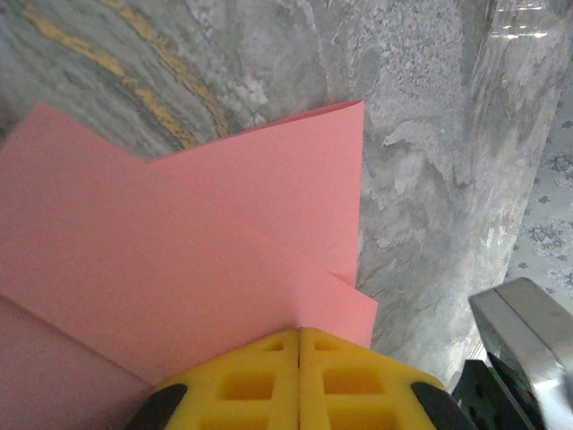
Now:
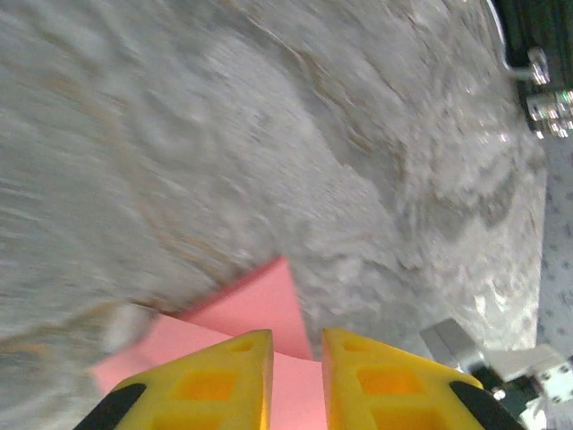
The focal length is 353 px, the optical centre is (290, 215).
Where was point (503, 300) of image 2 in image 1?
[502, 233]
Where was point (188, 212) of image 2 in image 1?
out of view
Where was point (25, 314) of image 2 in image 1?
out of view
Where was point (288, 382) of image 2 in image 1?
hidden
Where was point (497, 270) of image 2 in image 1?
[508, 199]
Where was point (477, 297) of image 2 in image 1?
[490, 229]
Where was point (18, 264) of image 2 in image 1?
out of view
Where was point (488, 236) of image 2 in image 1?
[514, 156]
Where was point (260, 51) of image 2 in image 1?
out of view
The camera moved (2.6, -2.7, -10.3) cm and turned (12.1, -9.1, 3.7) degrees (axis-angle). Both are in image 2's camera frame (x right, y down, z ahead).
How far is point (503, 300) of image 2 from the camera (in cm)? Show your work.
Match in image 1: (502, 233)
Lens distortion: small
With the camera's turn undone = (502, 233) rotated by (-12.1, 9.1, -3.7) degrees = (600, 299)
Disparity in x = 600 − 503 = 97 px
Pixels from centre = 600 − 290 = 310 px
Depth = (focal length × move right − pixels from centre × move ahead) / disparity = (353 × 2.6 − 310 × (-10.3)) / 97 = (917.8 − (-3193)) / 97 = 4110.8 / 97 = 42.4 cm
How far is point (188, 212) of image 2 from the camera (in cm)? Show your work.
Match in image 1: out of view, so can't triangulate
Depth by eye ≈ 15.0 cm
